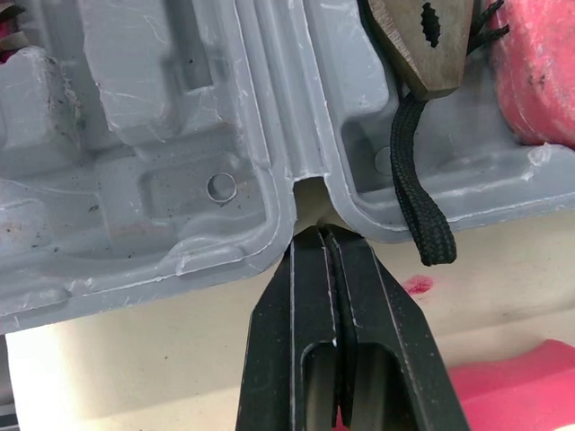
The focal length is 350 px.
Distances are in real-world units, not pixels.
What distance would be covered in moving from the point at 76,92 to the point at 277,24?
0.065 meters

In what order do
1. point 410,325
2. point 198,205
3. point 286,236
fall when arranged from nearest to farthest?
point 410,325, point 286,236, point 198,205

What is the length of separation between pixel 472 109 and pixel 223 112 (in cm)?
7.5

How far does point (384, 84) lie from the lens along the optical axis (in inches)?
3.46

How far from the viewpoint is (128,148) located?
0.345 feet

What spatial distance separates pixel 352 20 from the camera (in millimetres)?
88

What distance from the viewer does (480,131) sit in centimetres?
10.6

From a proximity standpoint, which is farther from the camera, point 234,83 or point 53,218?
point 53,218

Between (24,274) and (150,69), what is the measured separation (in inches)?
2.61

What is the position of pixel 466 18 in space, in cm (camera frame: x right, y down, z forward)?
(4.6, -5.1, 9.1)

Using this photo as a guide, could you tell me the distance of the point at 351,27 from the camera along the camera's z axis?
8.8 cm

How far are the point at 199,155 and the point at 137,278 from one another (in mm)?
40

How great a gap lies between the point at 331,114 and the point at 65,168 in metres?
0.080

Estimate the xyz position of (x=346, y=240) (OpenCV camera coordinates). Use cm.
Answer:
(1.3, 0.5, 7.9)

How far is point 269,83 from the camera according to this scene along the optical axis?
0.273 ft

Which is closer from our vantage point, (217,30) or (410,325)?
(410,325)

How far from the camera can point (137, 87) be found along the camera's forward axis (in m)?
0.092

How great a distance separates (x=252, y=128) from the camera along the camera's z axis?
82 millimetres

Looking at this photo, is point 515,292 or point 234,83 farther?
point 515,292

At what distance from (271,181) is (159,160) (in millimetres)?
42

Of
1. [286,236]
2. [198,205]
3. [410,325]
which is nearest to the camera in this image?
[410,325]

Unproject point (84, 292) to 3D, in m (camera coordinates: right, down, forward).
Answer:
(-0.049, 0.018, 0.084)

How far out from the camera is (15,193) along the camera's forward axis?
106mm
